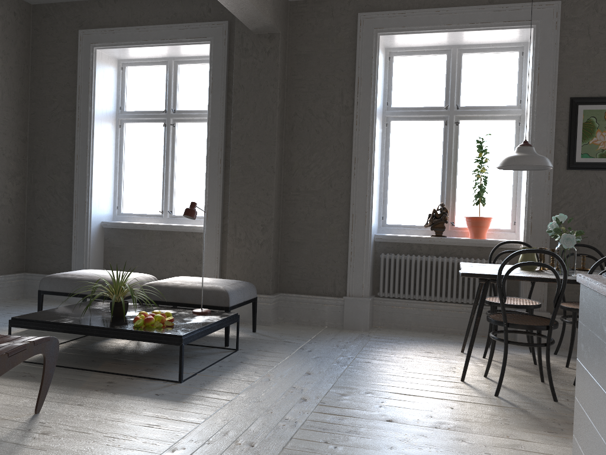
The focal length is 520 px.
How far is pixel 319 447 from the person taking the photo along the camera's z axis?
2405 mm

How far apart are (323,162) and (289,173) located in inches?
14.0

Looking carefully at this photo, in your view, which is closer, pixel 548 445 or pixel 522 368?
pixel 548 445

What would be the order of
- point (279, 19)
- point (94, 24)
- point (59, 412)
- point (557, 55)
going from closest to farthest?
point (59, 412)
point (557, 55)
point (279, 19)
point (94, 24)

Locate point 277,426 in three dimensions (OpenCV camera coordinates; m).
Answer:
(-0.24, 0.99, 2.61)

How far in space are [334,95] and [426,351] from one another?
250cm

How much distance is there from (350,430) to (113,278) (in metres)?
2.12

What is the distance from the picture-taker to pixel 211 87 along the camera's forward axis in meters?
5.30

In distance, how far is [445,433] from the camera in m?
2.61

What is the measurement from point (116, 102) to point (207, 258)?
7.35 ft

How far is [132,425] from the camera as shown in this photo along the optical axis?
2565mm

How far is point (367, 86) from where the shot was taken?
4902 millimetres

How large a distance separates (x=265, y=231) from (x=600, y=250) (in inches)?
116

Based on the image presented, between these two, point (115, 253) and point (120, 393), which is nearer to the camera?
point (120, 393)

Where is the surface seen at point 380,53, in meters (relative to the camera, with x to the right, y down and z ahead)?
(0.52, -1.65, 4.95)

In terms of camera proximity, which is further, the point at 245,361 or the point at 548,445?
the point at 245,361

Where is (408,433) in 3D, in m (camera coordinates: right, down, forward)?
(0.41, 1.02, 2.59)

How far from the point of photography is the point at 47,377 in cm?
271

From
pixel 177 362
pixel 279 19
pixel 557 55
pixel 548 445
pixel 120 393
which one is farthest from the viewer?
pixel 279 19

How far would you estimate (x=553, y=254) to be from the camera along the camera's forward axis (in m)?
3.06

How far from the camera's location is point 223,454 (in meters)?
2.30

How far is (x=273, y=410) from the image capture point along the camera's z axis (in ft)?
9.28

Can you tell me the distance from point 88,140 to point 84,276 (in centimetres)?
185
